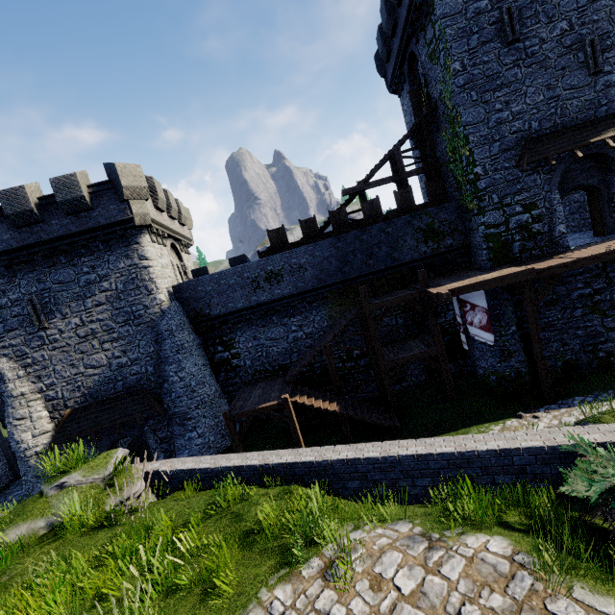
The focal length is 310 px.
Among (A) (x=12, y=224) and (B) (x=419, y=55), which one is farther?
(B) (x=419, y=55)

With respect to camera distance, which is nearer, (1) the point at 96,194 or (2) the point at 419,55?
(1) the point at 96,194

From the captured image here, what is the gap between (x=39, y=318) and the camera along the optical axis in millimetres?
16719

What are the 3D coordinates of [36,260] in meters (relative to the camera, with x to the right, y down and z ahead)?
(-14.57, -2.50, 16.50)

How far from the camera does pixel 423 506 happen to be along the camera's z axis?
5621 mm

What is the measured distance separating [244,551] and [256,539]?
0.24 m

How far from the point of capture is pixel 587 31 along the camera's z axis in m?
13.8

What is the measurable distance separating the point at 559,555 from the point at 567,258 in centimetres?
1391

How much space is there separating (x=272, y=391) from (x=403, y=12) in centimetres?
2219

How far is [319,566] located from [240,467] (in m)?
3.75

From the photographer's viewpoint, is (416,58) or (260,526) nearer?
(260,526)

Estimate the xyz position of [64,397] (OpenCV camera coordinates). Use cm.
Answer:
(-1362, 504, 1727)

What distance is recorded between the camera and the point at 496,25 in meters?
14.2

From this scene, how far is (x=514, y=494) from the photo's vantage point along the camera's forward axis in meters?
4.94

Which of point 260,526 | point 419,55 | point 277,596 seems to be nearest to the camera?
point 277,596

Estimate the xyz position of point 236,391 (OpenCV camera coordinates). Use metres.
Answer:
(-4.64, 5.52, 20.20)

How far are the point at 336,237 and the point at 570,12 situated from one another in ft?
46.8

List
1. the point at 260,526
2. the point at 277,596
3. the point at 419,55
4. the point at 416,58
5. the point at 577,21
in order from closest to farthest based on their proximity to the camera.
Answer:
the point at 277,596 → the point at 260,526 → the point at 577,21 → the point at 419,55 → the point at 416,58

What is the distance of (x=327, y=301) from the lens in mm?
19000

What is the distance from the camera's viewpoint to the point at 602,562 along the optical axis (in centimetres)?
368

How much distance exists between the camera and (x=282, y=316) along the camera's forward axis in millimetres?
19344

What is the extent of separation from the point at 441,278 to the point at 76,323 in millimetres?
20483

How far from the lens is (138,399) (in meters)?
17.3
